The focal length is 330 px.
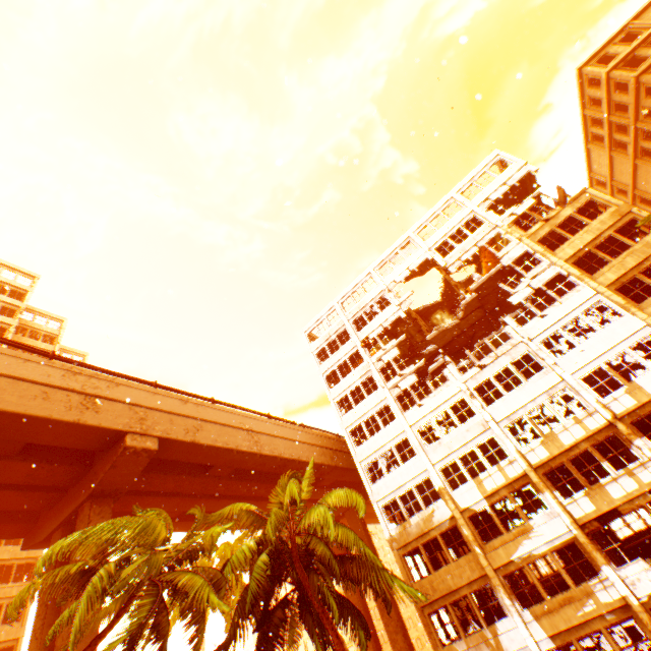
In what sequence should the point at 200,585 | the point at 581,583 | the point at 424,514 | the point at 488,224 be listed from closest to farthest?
the point at 200,585 < the point at 581,583 < the point at 424,514 < the point at 488,224

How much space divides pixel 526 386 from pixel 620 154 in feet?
117

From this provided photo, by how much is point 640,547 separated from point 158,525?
32848 mm

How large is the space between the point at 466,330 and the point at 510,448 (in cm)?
1250

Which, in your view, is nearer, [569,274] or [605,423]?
[605,423]

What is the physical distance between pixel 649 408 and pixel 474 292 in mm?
12318

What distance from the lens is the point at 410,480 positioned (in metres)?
22.4

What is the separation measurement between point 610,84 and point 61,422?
51671 mm

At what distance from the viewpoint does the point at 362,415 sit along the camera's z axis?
26797mm

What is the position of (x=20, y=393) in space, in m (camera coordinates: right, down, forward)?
(-13.07, 2.90, 13.97)

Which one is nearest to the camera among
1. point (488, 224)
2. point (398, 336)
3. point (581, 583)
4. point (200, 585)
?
point (200, 585)

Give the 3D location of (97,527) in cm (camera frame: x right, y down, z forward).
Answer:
(-570, 504, 812)

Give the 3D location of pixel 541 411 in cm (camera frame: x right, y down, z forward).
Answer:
(1528, 608, 2302)

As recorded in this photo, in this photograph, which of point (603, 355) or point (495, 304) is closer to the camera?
point (603, 355)

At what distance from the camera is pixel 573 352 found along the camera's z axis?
19484mm

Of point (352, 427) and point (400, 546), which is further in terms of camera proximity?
point (352, 427)

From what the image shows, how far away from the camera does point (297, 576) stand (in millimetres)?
14180

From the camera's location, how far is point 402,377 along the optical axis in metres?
25.9

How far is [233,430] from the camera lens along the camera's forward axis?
21.8 metres

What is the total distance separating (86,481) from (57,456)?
2.03 meters

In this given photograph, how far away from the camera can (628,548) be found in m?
26.8

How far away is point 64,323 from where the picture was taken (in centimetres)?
4431

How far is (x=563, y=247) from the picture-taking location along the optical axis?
72.9ft
